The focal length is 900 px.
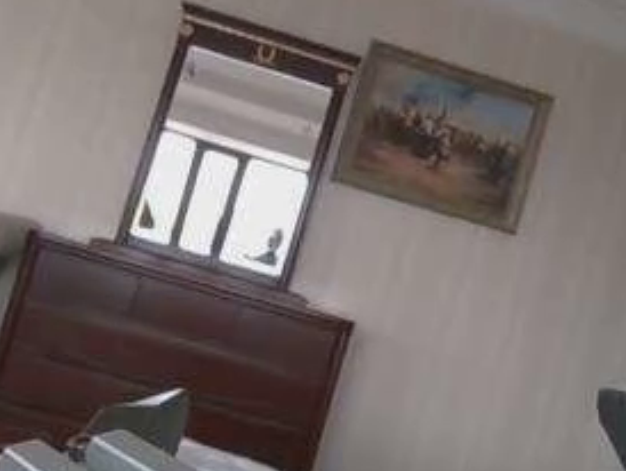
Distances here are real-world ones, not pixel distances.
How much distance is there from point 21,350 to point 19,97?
105.3cm

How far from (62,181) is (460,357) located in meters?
1.735

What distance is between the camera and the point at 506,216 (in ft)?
12.184

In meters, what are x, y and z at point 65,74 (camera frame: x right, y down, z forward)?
(-0.970, -0.633, 3.552)

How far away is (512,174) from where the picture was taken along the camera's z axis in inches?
146.44

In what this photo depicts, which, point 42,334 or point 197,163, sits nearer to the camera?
point 42,334

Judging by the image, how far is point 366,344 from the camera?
3657 mm

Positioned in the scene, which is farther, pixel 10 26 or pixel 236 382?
pixel 10 26

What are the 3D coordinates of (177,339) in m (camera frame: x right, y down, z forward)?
(-0.461, 0.354, 3.116)

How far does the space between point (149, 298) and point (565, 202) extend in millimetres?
1771

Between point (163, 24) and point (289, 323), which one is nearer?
point (289, 323)

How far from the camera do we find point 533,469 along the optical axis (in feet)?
12.119

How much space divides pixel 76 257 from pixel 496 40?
1.917 metres

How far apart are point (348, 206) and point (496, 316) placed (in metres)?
0.763

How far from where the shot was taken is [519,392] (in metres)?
3.712

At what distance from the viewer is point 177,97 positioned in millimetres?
3542

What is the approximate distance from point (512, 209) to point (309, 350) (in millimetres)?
1128

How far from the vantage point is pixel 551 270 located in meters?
3.736

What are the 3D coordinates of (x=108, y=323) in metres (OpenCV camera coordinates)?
(-0.689, 0.296, 3.090)

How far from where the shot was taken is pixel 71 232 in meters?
3.546

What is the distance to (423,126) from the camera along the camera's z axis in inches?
144.93
